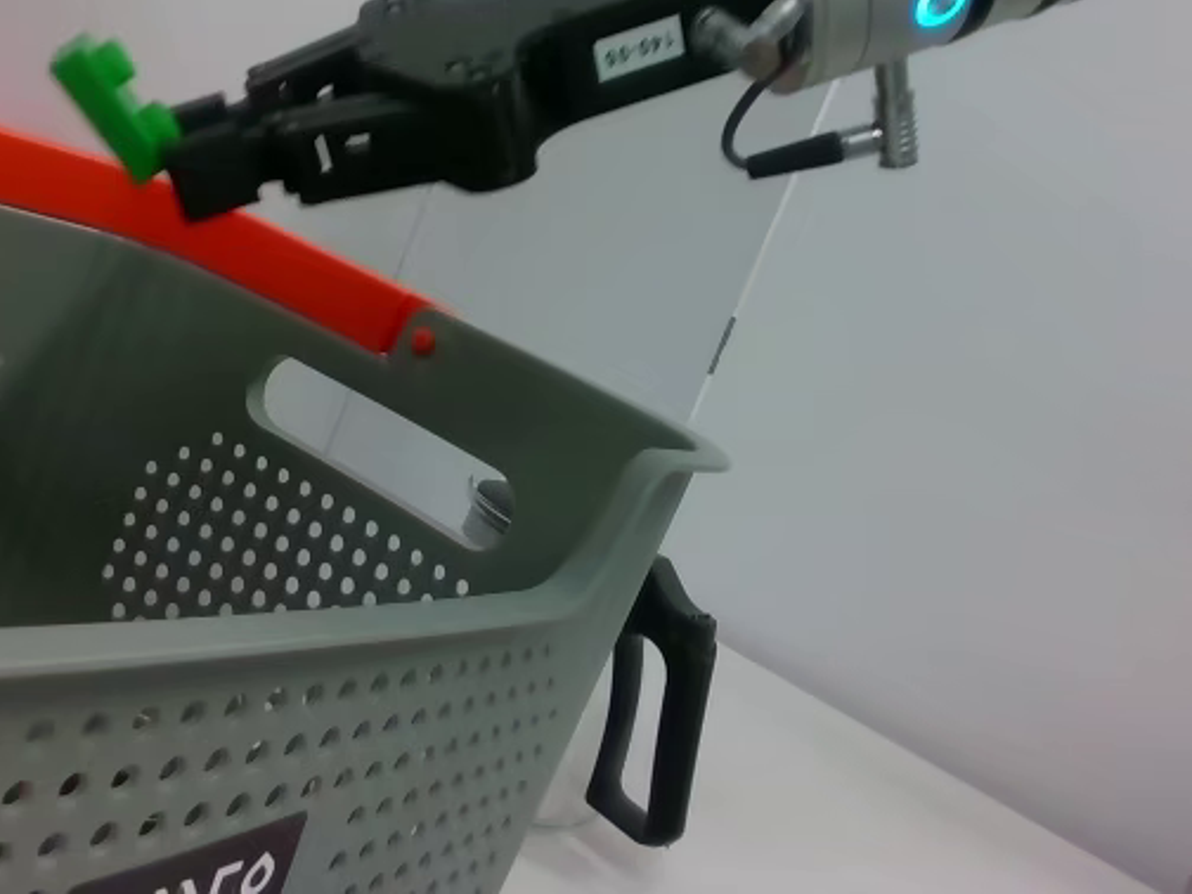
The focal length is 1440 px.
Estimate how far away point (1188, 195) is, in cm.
84.6
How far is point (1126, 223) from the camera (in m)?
0.86
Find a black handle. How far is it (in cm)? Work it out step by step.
Pixel: (665, 616)
Edge pixels: (631, 835), (679, 582)
Size in pixels = √((679 - 631)² + (835 - 582)²) = 258 px
True size ≈ 10.0 cm
Distance from the camera = focal length · true size / size in pixels = 1440 · 10.0 / 258 = 55.8 cm
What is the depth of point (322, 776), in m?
0.28
